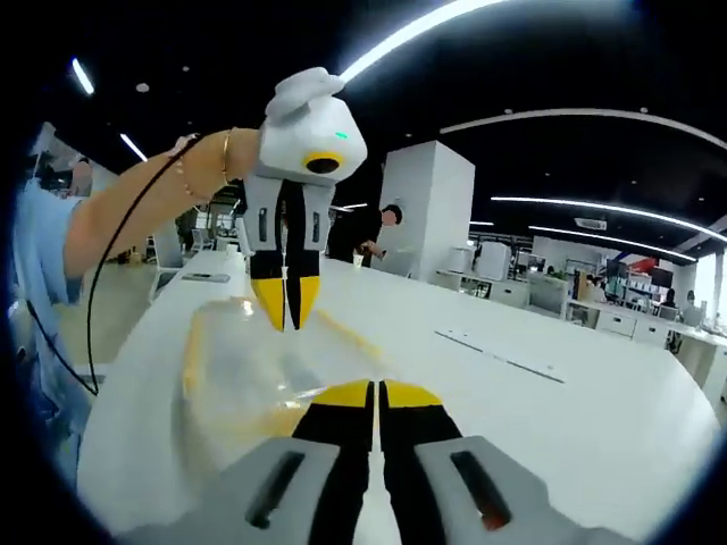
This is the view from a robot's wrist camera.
**Depth-wise, which is further back, point (427, 430) or point (303, 198)?**
Of point (427, 430) and point (303, 198), the camera is farther from point (303, 198).

**Camera-to-point (280, 365) range?**
The photo places point (280, 365) at a depth of 26.6 centimetres.

**Give an estimate of the distance between point (543, 240) and point (303, 198).**
Measured point to point, point (543, 240) and point (303, 198) are 584.9 centimetres apart.

**how far behind point (250, 417), depth-wise, is point (429, 228)?**
The camera's distance to point (429, 228) is greater than its distance to point (250, 417) by 286.1 centimetres.

**How far are point (429, 228) and point (449, 161) from each other?**
The 3D distance between point (429, 228) and point (449, 161) comes to 110.1 centimetres.

